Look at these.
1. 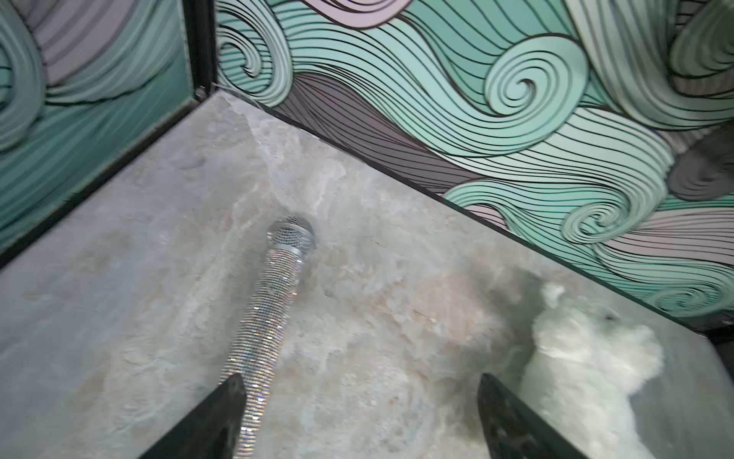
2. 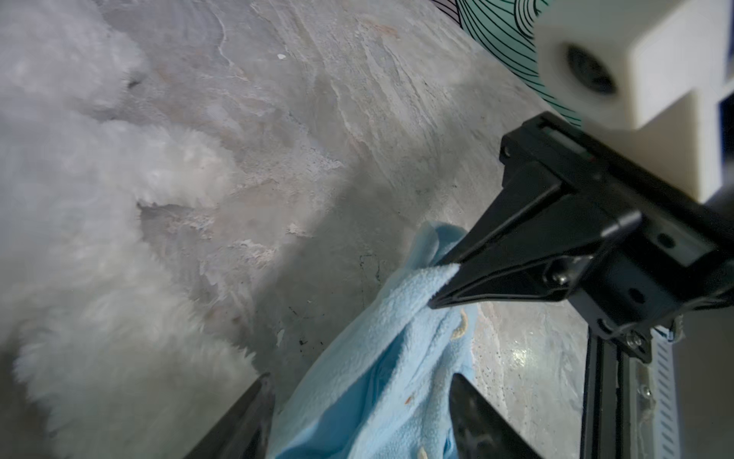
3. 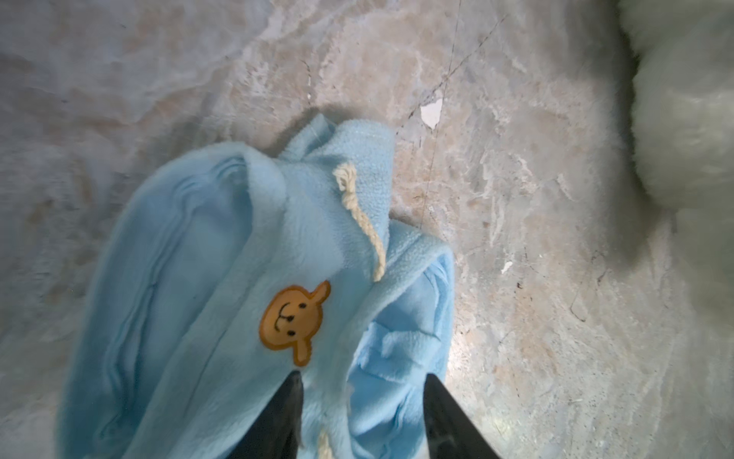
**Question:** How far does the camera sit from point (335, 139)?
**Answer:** About 125 mm.

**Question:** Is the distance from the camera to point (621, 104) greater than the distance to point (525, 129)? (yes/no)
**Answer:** yes

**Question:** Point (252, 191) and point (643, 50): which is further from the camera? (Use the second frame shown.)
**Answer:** Looks like point (252, 191).

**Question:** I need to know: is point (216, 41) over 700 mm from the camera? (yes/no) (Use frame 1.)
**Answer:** no

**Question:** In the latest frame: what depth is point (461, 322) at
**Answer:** It's about 171 mm away.

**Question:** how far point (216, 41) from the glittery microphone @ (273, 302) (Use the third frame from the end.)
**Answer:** Around 390 mm, point to point.

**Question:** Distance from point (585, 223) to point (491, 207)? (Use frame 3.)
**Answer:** Best guess: 92 mm.

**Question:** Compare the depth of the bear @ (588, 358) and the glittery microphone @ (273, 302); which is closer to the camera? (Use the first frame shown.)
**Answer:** Closer: the glittery microphone

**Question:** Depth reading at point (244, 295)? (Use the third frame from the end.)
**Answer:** 257 mm or so.

